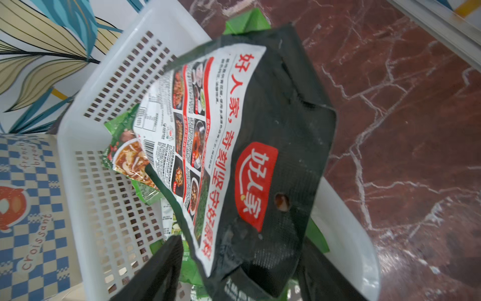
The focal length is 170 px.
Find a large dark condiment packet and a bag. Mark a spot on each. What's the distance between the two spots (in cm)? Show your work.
Large dark condiment packet: at (284, 67), depth ~ 8.8 cm
Bag: at (234, 126), depth ~ 10.7 cm
Difference across the image ~ 3.7 cm
Depth difference = 10.7 - 8.8 = 1.9 cm
Total distance = sqrt(difference across the image**2 + depth difference**2) = sqrt(3.7**2 + 1.9**2) = 4.2 cm
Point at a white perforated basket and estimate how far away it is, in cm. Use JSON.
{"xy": [116, 225], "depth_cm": 23.6}
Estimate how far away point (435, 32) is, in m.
0.187
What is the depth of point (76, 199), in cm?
22.8
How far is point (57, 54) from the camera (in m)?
0.411
